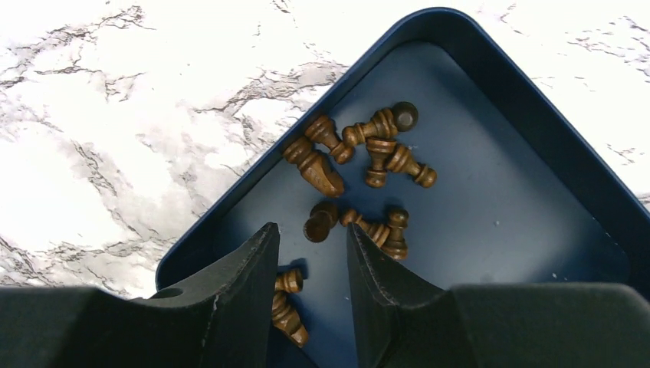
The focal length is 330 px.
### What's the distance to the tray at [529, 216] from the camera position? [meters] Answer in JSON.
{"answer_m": 0.181}

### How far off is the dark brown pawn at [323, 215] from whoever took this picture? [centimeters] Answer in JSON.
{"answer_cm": 17.8}

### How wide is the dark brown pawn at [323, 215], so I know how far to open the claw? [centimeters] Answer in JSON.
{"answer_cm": 1.3}

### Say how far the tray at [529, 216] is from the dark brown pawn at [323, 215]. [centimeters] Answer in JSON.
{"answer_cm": 11.3}

